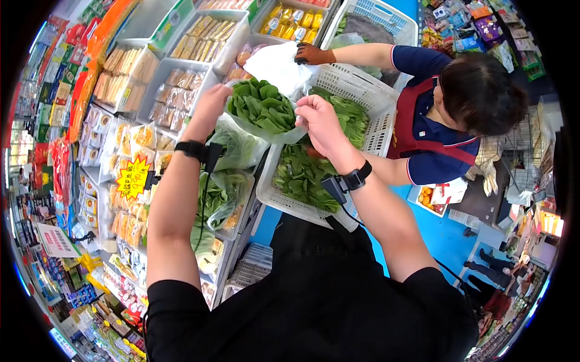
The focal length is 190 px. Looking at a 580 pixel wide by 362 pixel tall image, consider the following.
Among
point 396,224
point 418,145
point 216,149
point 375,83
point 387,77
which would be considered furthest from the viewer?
point 387,77

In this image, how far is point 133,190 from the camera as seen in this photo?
405 millimetres

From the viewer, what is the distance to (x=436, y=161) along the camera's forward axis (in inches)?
16.06

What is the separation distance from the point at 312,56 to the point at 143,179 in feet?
2.228

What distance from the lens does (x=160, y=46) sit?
500 millimetres

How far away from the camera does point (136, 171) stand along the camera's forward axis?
15.15 inches

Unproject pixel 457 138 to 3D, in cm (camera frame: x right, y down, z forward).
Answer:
(47.3, -9.8, 33.5)

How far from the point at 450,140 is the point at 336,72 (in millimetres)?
505

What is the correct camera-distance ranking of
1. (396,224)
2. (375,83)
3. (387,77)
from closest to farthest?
(396,224) < (375,83) < (387,77)

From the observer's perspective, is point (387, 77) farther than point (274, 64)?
Yes

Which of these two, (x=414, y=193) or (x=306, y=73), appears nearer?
(x=306, y=73)

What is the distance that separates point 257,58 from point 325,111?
49.1 cm

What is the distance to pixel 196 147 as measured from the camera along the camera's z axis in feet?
1.191

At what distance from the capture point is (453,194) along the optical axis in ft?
4.225

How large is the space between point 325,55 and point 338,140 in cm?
41.2

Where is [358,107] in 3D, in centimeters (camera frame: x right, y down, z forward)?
(37.5, -34.2, 86.5)

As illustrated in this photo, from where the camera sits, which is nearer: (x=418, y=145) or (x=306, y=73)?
(x=418, y=145)

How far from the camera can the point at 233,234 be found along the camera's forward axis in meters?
0.748

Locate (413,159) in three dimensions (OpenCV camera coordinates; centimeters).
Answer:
(40.6, -4.4, 48.9)

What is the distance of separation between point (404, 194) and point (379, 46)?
151.0 cm

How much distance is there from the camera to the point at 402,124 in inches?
22.40

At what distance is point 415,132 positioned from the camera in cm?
49.7

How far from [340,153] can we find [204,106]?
308 mm
